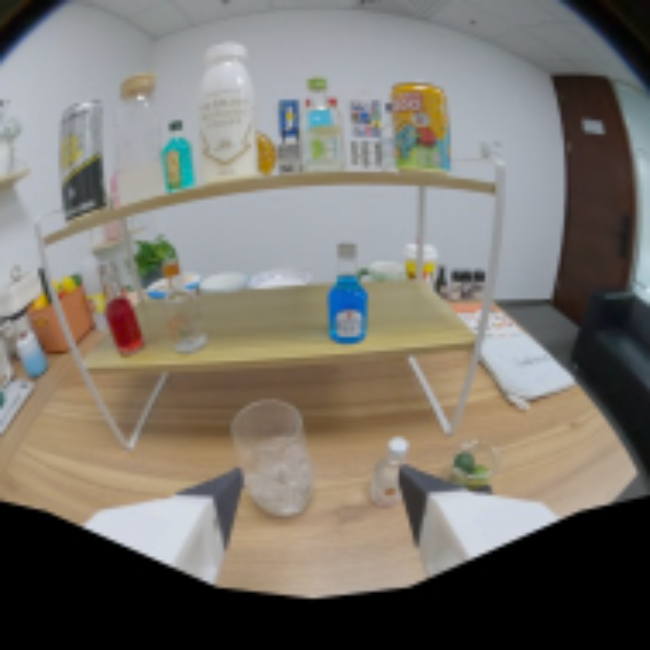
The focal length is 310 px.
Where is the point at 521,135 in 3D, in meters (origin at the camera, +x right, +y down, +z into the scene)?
(1.669, -1.592, 1.695)

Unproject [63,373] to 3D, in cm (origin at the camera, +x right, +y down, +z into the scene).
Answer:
(-63.8, 11.7, 51.6)

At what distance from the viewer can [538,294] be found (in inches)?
94.33

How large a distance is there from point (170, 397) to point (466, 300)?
75.7cm

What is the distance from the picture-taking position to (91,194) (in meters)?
0.213

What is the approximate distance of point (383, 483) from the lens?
10.66 inches

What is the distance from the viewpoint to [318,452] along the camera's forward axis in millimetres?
372

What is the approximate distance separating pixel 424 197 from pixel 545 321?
2.496 meters

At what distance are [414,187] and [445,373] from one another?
1811mm

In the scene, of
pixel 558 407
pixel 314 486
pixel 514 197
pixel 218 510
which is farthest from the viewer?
pixel 514 197

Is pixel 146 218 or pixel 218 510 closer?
pixel 218 510

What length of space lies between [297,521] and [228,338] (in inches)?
8.78

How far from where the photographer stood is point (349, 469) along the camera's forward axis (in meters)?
0.346

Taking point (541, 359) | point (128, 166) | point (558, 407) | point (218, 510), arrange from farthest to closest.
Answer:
point (541, 359) → point (558, 407) → point (128, 166) → point (218, 510)

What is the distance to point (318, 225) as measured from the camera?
6.550ft

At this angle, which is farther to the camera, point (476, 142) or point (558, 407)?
point (476, 142)

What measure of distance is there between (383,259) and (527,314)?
1.447m

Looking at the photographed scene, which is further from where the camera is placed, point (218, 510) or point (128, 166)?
point (128, 166)

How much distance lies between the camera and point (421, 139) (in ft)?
0.712

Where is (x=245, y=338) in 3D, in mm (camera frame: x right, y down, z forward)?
(-88, 15, 328)

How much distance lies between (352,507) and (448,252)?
2.221 metres

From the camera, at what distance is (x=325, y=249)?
2.083m

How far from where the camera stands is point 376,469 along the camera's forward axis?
0.913 feet
